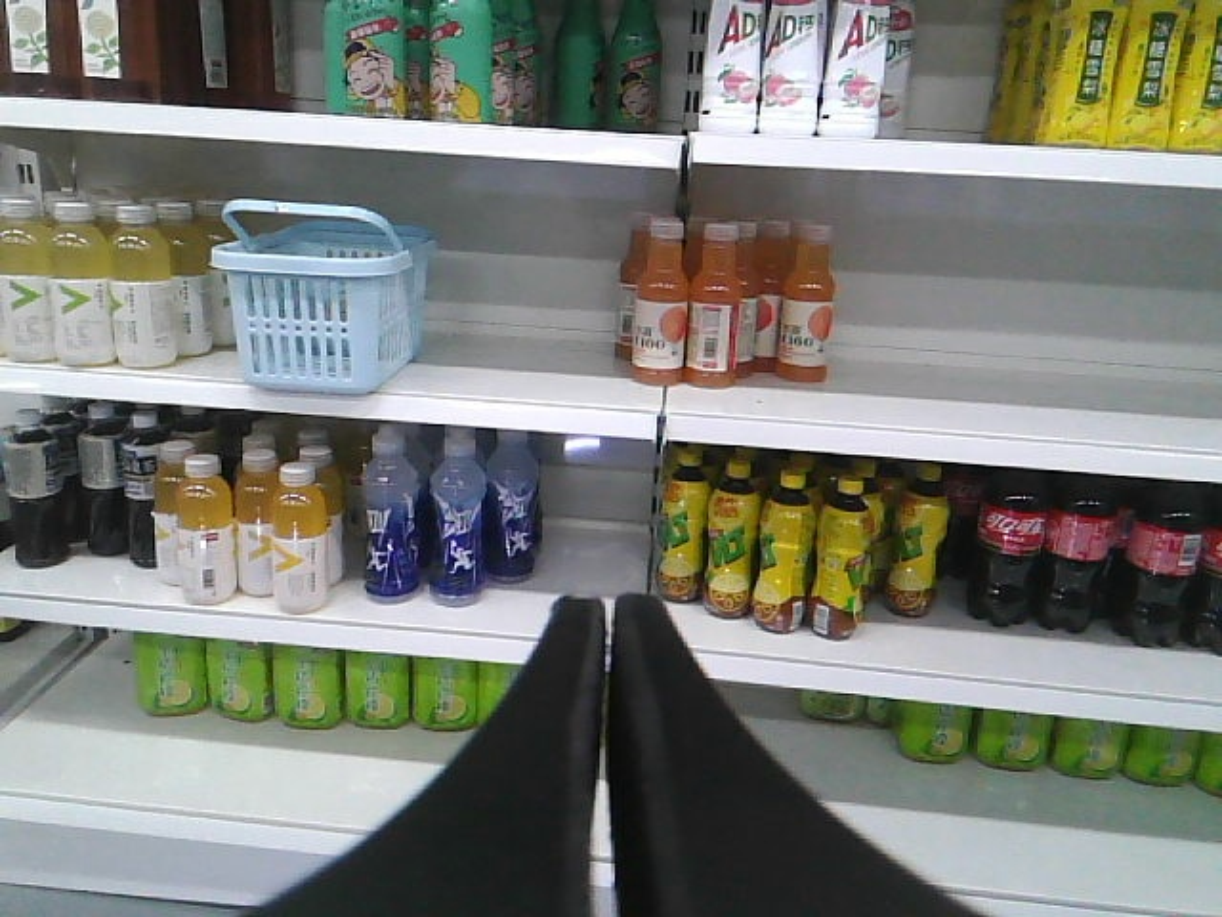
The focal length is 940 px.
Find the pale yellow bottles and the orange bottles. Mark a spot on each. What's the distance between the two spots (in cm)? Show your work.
Pale yellow bottles: pixel (88, 277), depth ≈ 107.2 cm
Orange bottles: pixel (716, 297), depth ≈ 112.4 cm
Gap across the image ≈ 71.2 cm
Depth gap = 112.4 − 107.2 = 5.2 cm
Straight-line distance = √(gap across the image² + depth gap²) = √(71.2² + 5.2²) = 71.4 cm
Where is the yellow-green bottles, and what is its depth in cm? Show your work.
Position in the image: (783, 545)
Edges: (776, 630), (796, 463)
Size in the image = √((796 − 776)² + (630 − 463)²) = 168 px
Real size ≈ 21.1 cm
Depth = focal length × real size ÷ size in the image = 940 × 21.1 ÷ 168 = 118.1 cm
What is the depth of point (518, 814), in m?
0.071
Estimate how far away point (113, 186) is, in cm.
138.7
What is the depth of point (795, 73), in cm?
101.5
